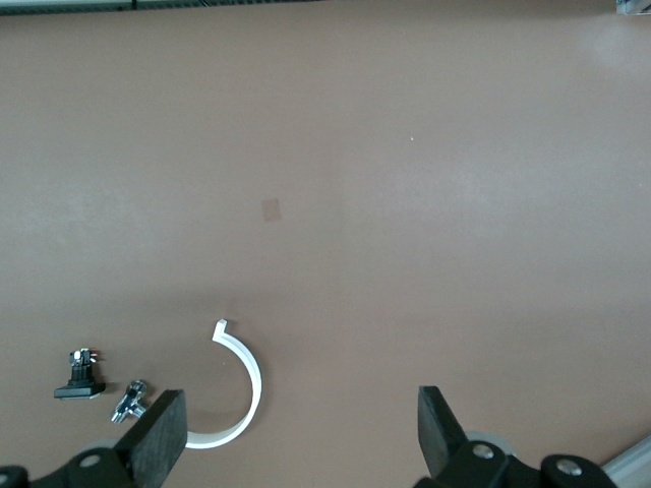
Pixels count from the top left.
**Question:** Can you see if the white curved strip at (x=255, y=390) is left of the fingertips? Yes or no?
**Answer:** yes

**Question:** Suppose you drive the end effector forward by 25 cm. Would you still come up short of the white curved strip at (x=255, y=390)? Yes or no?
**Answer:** yes

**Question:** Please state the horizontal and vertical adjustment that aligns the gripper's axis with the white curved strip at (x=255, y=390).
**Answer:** left 9.0 cm, down 16.4 cm

